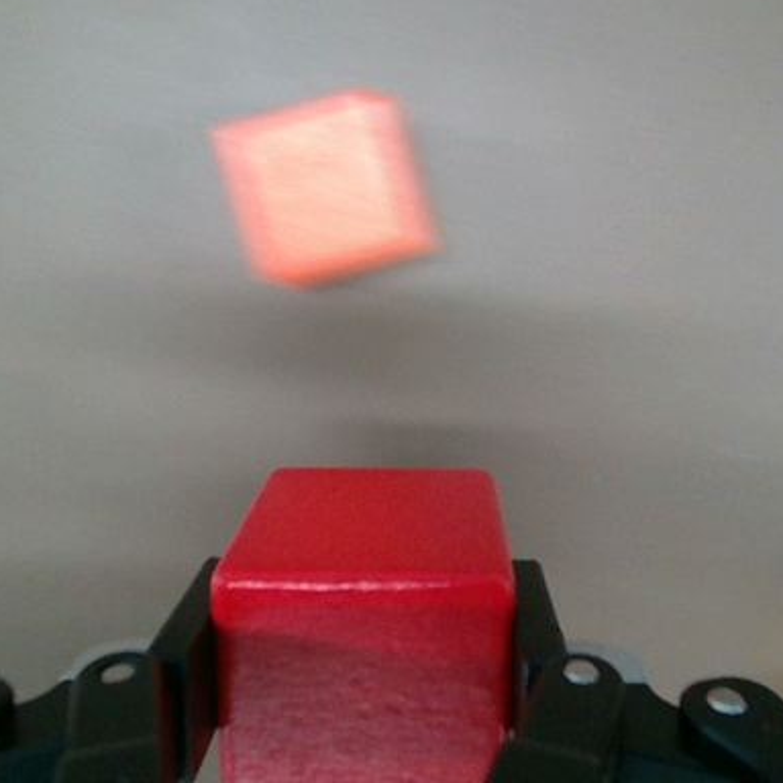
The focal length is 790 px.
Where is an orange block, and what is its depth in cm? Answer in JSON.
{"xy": [329, 206], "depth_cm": 23.1}
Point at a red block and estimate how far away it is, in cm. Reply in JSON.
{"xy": [361, 588], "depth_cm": 12.6}
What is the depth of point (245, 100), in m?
0.277
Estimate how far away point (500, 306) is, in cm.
29.2
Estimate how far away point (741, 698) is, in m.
0.105
